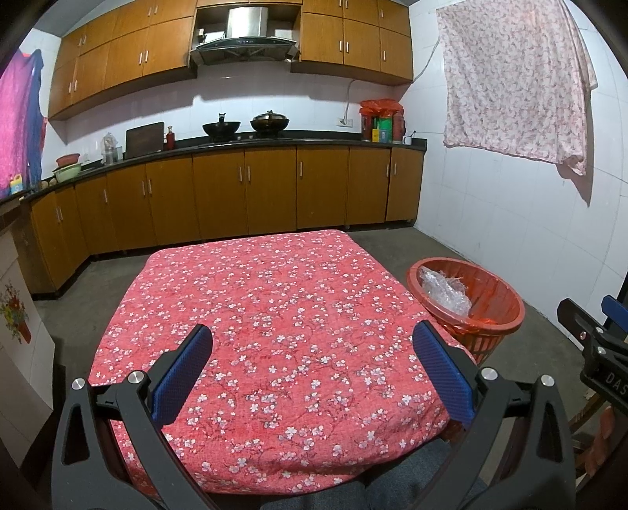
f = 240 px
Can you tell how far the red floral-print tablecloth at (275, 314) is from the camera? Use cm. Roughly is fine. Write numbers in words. thirty-seven centimetres
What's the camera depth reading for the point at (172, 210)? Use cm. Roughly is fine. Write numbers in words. one hundred fifty-seven centimetres
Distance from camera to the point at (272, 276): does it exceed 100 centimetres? no
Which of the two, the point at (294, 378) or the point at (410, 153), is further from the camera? the point at (410, 153)
